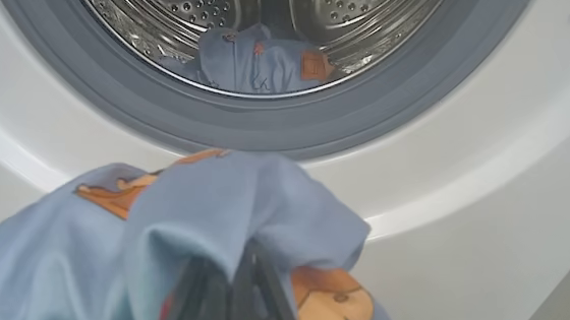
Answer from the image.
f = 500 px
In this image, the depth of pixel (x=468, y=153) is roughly 356 mm.
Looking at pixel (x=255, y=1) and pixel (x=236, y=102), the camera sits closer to pixel (x=236, y=102).
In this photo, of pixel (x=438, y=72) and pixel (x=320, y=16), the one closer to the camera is pixel (x=438, y=72).
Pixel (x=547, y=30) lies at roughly 307 mm from the camera.
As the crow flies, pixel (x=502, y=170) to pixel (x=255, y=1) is 372 mm.
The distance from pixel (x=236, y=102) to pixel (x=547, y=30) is 206 mm.
